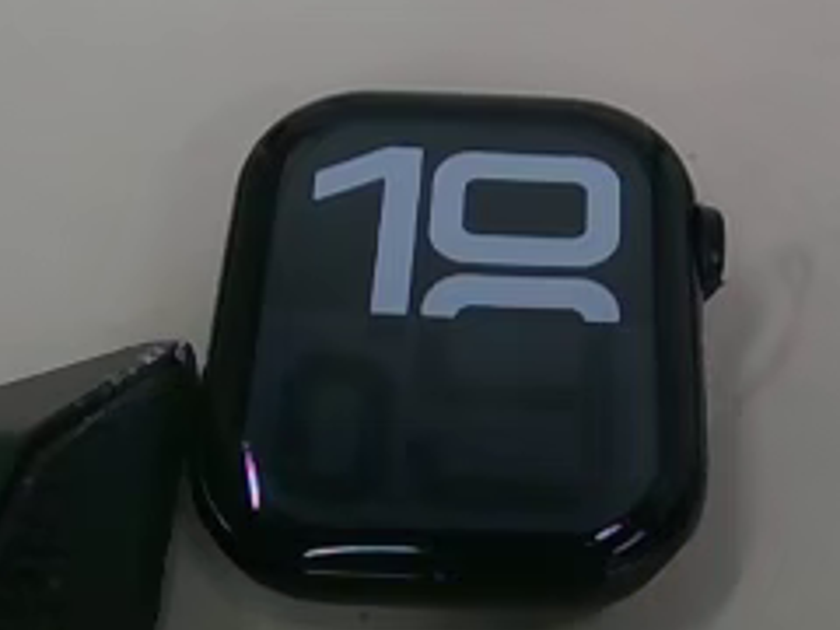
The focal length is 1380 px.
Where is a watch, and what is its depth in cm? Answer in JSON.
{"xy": [453, 414], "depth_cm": 8.8}
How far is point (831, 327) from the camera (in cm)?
10.0
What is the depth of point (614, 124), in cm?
10.1
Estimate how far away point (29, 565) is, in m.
0.069
